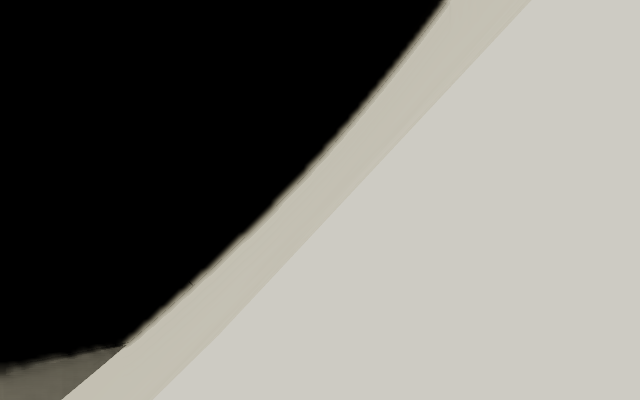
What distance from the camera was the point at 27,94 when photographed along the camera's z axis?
0.047 metres

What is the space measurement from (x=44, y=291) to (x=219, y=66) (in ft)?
0.314

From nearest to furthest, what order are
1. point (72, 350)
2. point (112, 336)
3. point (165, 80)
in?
point (165, 80)
point (72, 350)
point (112, 336)

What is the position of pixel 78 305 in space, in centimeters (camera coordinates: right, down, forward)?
(-10.5, 4.6, 11.7)

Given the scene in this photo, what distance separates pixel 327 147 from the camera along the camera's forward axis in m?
0.294

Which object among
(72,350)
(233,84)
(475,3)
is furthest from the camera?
(72,350)

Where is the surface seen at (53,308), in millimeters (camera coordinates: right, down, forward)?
(-102, 42, 103)

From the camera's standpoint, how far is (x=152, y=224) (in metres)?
0.116

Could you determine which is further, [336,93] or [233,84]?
[336,93]

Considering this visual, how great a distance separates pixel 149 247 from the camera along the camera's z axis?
130 mm

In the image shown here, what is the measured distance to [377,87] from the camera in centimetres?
27.0

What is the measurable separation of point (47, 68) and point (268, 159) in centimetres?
12.6

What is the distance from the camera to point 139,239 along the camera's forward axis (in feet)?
0.382

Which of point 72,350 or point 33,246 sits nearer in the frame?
point 33,246

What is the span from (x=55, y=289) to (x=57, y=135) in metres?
0.071

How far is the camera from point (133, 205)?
9.5cm

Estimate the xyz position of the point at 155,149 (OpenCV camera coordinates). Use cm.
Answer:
(-5.1, -1.6, 8.3)

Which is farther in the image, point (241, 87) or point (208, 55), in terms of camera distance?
point (241, 87)

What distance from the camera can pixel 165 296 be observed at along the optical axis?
0.717 ft

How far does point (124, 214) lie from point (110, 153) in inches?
1.29

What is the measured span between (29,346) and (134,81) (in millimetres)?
125

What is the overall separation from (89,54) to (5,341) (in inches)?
4.39

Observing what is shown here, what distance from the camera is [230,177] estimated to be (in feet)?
0.475
